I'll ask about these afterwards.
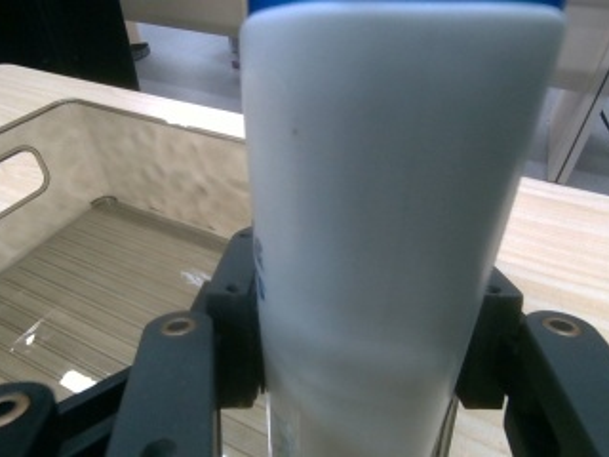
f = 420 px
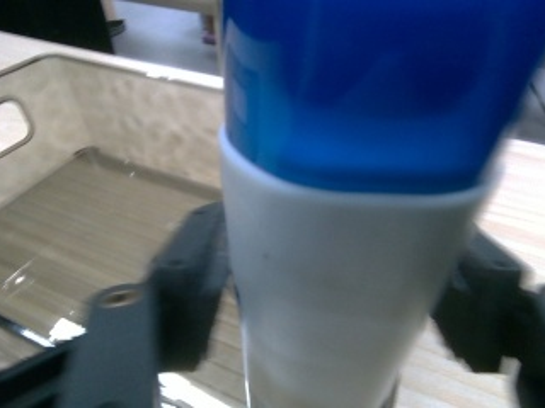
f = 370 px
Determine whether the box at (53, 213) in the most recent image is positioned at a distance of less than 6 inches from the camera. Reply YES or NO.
NO
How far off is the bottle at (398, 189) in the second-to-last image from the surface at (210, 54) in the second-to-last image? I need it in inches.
100.8
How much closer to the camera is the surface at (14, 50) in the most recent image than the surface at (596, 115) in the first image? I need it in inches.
28.5
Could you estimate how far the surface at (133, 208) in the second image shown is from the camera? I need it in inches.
10.0
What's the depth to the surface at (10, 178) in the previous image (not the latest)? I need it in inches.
12.9
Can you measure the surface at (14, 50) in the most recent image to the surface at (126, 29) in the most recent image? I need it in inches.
84.9
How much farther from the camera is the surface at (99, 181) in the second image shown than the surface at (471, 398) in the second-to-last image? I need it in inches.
7.7
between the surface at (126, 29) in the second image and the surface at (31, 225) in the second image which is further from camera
surface at (126, 29) in the second image
